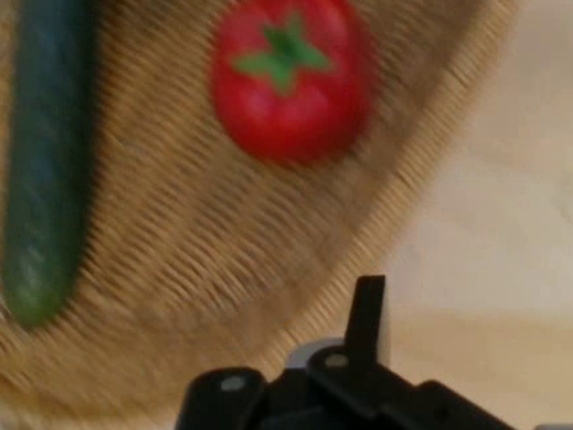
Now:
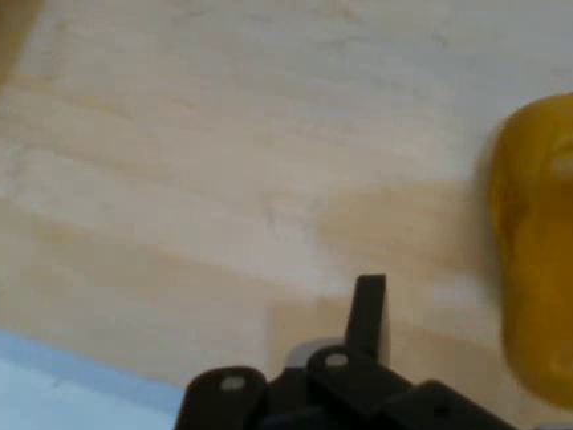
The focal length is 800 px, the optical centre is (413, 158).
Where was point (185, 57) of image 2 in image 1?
[527, 285]
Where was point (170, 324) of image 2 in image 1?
out of view
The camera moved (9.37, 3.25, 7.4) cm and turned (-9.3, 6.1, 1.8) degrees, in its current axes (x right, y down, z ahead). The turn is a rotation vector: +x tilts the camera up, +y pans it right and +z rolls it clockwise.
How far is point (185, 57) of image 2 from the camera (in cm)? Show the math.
In image 1: (527, 285)
Lens distortion: small
With the camera's turn undone = (527, 285) rotated by (9.3, -6.1, -1.8) degrees = (442, 151)
Disparity in x = 442 - 185 = 257 px
Pixels from centre = 442 - 413 = 29 px
Depth = (focal length * move right - pixels from centre * move ahead) / disparity = (800 * 9.37 - 29 * 7.4) / 257 = (7496 - 214.6) / 257 = 7281.4 / 257 = 28.3 cm
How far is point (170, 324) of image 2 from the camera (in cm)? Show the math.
In image 1: out of view, so can't triangulate
Estimated depth: about 28.1 cm
